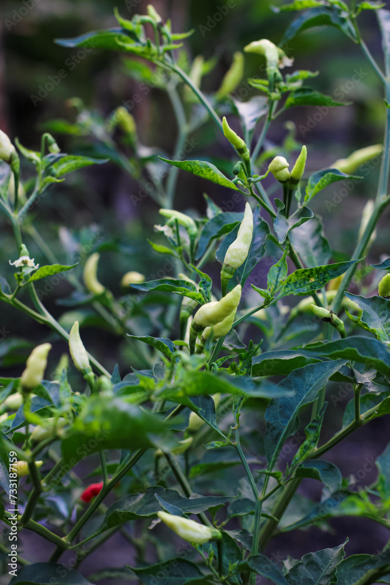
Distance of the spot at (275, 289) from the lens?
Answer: 285 mm
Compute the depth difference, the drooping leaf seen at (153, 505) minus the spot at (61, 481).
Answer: -65 mm
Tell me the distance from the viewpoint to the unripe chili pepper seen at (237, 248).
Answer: 279 mm
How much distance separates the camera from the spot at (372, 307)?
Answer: 290 mm
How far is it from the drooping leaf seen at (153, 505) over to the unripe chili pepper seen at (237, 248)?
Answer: 127 mm
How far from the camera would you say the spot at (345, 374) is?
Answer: 286 mm
